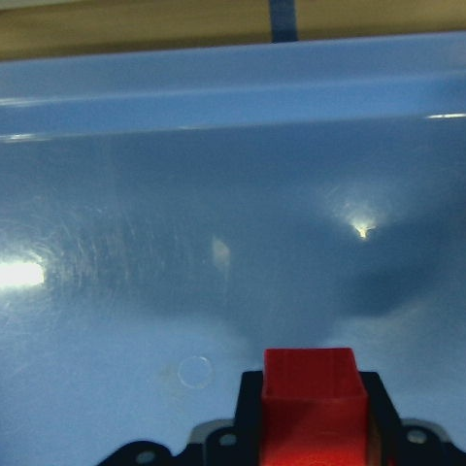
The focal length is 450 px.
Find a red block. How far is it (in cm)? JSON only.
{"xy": [315, 407], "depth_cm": 13.3}
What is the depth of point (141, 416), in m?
0.213
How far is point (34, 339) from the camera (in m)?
0.205
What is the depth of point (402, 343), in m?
0.201
